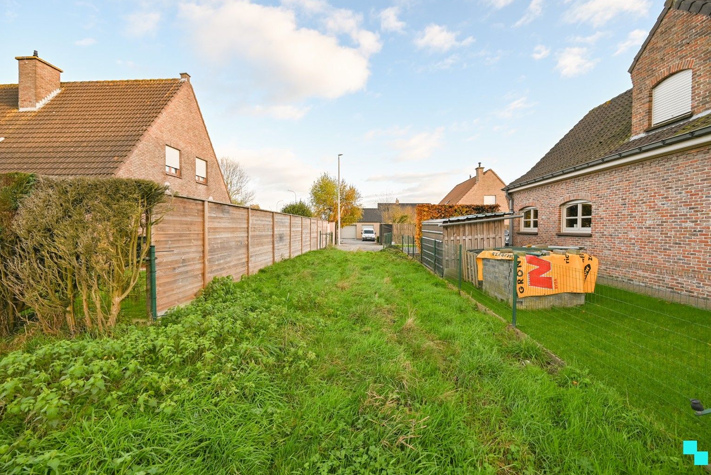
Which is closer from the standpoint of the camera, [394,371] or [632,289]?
[394,371]

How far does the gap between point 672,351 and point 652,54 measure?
8821mm

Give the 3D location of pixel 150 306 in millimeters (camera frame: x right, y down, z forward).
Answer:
(-3120, 1047, 4276)

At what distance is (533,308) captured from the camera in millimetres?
6069

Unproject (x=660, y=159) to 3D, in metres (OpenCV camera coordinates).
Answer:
(7.34, -1.89, 6.97)

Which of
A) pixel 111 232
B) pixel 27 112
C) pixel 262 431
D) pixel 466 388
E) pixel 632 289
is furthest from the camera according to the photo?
pixel 27 112

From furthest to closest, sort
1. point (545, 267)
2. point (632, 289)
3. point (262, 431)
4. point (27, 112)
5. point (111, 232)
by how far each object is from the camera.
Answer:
1. point (27, 112)
2. point (632, 289)
3. point (545, 267)
4. point (111, 232)
5. point (262, 431)

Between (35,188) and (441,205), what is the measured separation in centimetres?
1451

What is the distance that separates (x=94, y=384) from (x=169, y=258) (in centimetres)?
273

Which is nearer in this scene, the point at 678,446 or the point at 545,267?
the point at 678,446

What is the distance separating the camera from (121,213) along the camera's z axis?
12.0 feet

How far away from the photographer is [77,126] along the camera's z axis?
1123 centimetres

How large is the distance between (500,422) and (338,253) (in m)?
13.9

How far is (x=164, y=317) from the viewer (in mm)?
4252

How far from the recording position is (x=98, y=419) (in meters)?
2.13

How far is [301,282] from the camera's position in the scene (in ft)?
24.3

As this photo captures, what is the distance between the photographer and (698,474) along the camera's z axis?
2095 millimetres

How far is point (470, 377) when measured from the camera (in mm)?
3260

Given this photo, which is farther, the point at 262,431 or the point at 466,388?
the point at 466,388

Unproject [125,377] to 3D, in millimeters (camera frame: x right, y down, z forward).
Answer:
(-2022, 1231, 2482)

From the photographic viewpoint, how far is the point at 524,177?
12965 mm

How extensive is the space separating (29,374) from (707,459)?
525 centimetres

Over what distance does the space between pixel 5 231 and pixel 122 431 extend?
367 centimetres
